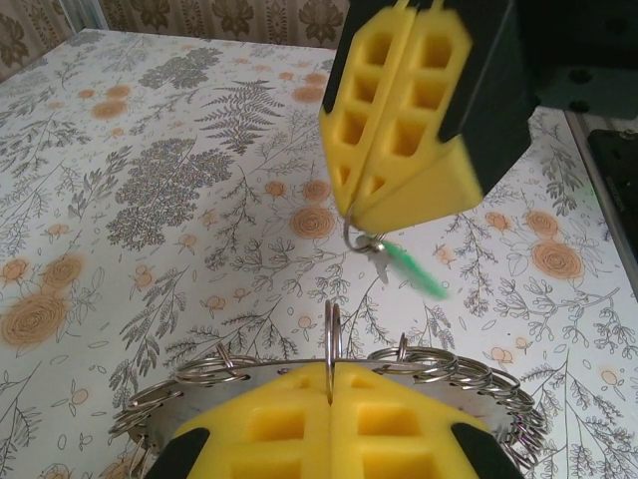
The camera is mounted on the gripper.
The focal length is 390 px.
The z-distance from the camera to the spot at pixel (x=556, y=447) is 22 centimetres.
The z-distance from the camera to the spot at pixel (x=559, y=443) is 22 centimetres.
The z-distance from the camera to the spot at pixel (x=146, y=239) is 33 centimetres.
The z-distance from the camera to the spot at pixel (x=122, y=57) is 55 centimetres.
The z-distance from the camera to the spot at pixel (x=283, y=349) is 26 centimetres.
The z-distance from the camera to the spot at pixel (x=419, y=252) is 32 centimetres.
